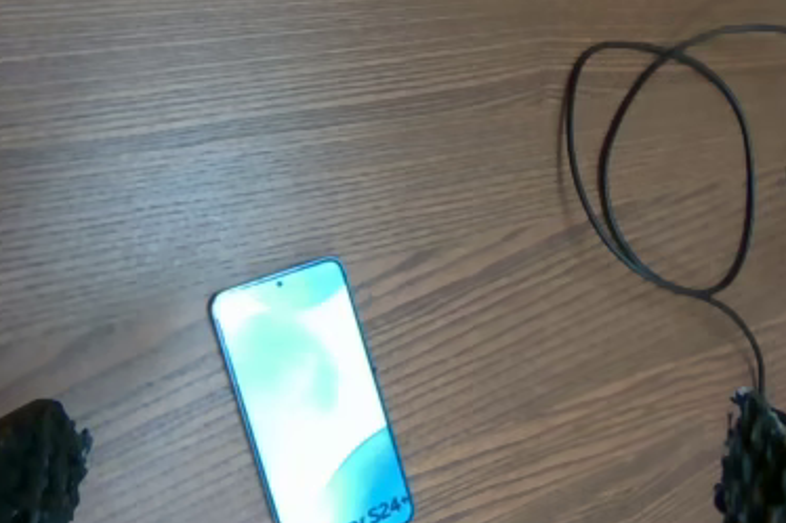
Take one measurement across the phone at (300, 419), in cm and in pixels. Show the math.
Actual size ≈ 7.4 cm
Edge pixels: (248, 436), (378, 396)
Apparent size = sqrt((378 - 248)^2 + (436 - 396)^2) = 136 px
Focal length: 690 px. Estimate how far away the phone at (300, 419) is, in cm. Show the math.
Depth = focal length * actual size / apparent size = 690 * 7.4 / 136 = 37.5 cm
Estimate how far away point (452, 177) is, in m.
0.434
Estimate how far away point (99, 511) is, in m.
0.326
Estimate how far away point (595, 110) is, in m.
0.494
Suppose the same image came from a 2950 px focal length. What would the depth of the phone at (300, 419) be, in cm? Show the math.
Depth = focal length * actual size / apparent size = 2950 * 7.4 / 136 = 160.5 cm
